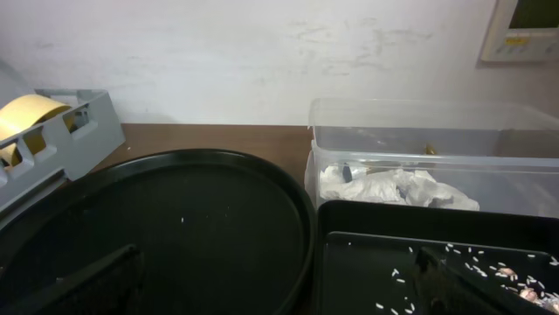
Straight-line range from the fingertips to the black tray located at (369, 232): 261 millimeters.
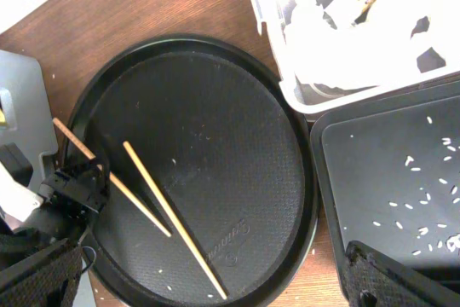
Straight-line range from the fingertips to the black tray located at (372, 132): 243 millimeters.
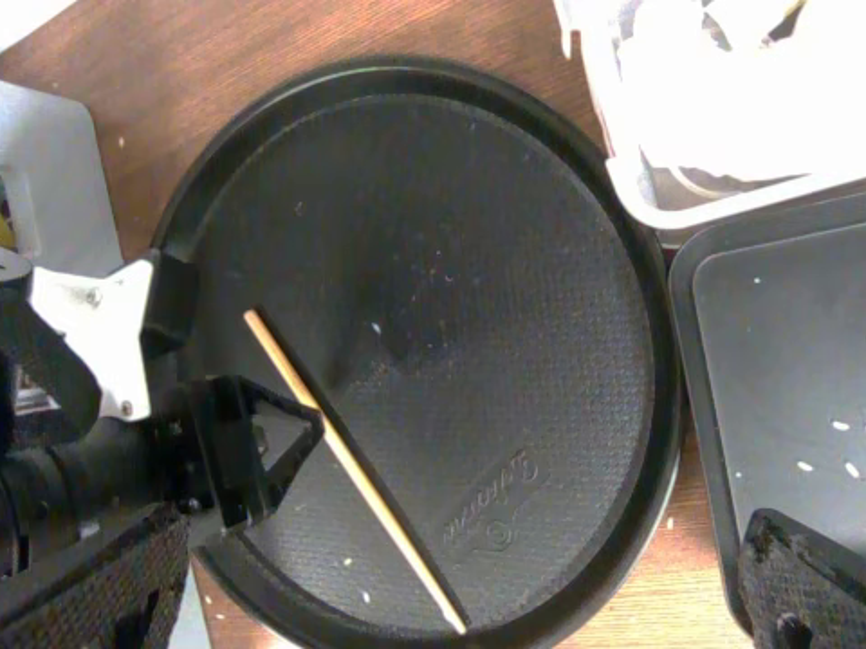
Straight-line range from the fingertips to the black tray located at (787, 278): 240 millimeters.
